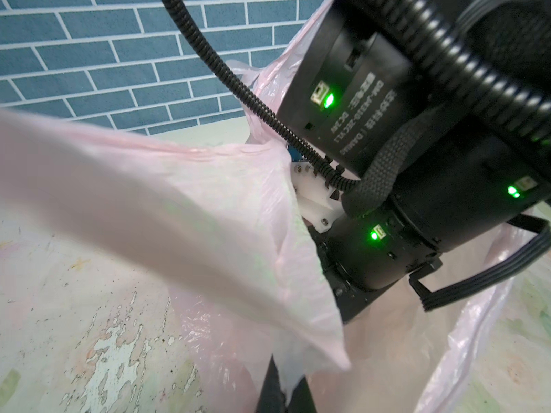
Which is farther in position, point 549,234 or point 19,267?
point 19,267

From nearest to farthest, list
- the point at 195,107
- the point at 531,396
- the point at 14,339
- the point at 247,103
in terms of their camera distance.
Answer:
the point at 247,103, the point at 531,396, the point at 14,339, the point at 195,107

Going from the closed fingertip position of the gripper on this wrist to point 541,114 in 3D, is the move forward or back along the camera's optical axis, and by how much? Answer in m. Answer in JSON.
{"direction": "back", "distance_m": 0.032}

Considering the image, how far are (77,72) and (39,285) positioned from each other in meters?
0.411

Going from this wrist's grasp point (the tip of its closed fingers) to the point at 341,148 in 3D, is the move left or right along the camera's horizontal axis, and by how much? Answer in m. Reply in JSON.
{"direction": "right", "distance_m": 0.025}

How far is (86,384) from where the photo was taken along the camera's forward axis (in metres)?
0.222

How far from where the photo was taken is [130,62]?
1.711ft

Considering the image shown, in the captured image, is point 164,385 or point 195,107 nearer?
point 164,385

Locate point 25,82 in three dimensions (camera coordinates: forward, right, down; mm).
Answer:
(480, -479, -224)

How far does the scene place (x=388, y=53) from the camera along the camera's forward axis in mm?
77

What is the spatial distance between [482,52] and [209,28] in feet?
1.993

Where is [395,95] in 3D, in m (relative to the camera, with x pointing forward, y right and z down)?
(0.082, 0.042, -0.036)

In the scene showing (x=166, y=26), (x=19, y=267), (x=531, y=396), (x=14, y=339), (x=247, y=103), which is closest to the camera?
(x=247, y=103)

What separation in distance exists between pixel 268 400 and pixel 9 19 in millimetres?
677

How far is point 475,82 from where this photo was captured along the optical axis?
2.45 inches

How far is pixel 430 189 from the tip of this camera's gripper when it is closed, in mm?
88

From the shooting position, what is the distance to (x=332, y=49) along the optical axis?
0.082m

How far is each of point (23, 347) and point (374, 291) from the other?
36.0 cm

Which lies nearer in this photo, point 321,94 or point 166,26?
point 321,94

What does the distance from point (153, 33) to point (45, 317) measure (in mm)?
511

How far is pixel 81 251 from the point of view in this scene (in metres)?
0.338

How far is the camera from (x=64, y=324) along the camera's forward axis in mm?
265

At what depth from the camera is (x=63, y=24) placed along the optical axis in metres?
0.457

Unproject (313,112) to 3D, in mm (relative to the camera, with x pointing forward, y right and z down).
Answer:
(96, 15, -35)

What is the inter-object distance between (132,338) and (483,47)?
1.100ft

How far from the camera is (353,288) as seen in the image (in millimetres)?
134

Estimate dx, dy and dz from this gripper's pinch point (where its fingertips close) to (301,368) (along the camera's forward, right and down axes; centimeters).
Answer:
(-1.0, 0.6, -0.1)
